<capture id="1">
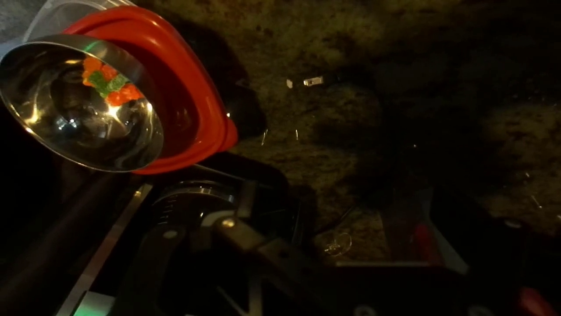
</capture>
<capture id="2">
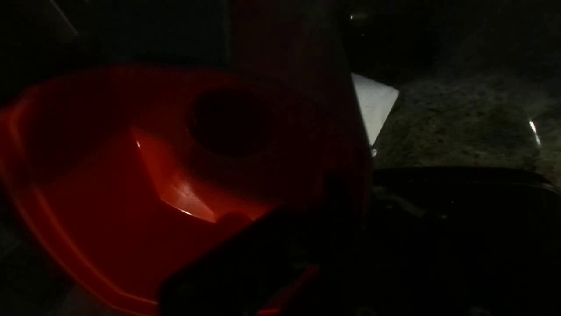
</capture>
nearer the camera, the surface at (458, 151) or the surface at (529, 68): the surface at (529, 68)
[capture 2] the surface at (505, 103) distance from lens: 14 inches
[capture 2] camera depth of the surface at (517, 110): 14 inches
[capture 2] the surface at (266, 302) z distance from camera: 4 inches
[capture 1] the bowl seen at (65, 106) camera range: 11 inches
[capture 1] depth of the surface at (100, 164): 12 inches
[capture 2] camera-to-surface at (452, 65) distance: 13 inches
